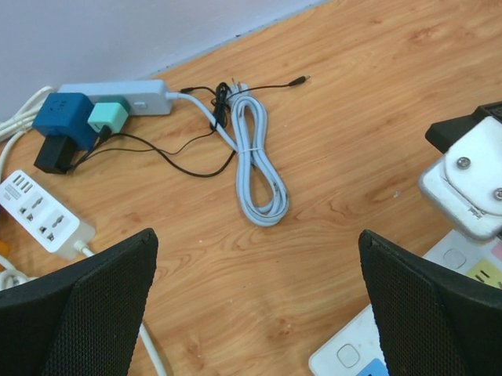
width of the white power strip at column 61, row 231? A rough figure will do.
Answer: 5 centimeters
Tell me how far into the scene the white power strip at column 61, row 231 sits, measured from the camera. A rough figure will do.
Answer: 40 centimeters
